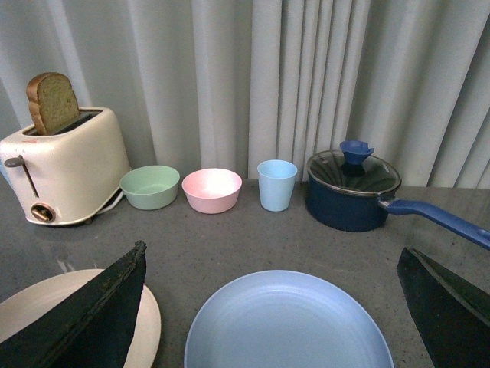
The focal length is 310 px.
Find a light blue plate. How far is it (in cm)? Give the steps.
Location: (287, 323)
Endpoints: (194, 318), (372, 318)
Apparent size = 372 - 194 = 178 px
True size ~ 20.9 cm
Distance from the camera = focal length * true size / apparent size = 310 * 20.9 / 178 = 36.4 cm
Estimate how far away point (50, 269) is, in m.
0.46
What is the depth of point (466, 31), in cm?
50.6
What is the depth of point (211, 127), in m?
0.63
